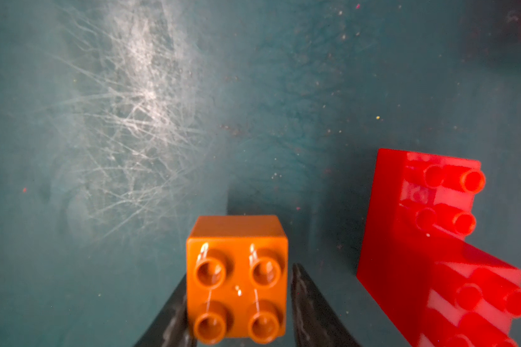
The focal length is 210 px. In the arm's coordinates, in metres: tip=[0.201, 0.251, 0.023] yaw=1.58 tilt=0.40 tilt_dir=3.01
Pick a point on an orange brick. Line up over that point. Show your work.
Orange brick: at (236, 247)
Going straight down, the gripper lands at: (241, 278)
Error right in the image ≈ -0.004 m
Error up in the image ≈ 0.026 m
Image right, in the arm's axes = (cos(yaw), sin(yaw)) = (cos(1.58), sin(1.58)) = (-0.009, 1.000)
Image up, in the arm's axes = (-sin(yaw), cos(yaw)) = (-1.000, -0.009)
Move = error right · image right + error up · image up = -0.004 · (-0.009, 1.000) + 0.026 · (-1.000, -0.009) = (-0.026, -0.004) m
Goal = tip + move = (0.201, 0.251) + (-0.026, -0.004) = (0.175, 0.247) m
Length of the move = √((-0.026)² + (-0.004)²) = 0.026 m
Lined up before the move (within 0.02 m)? 0.026 ≥ 0.02, so no
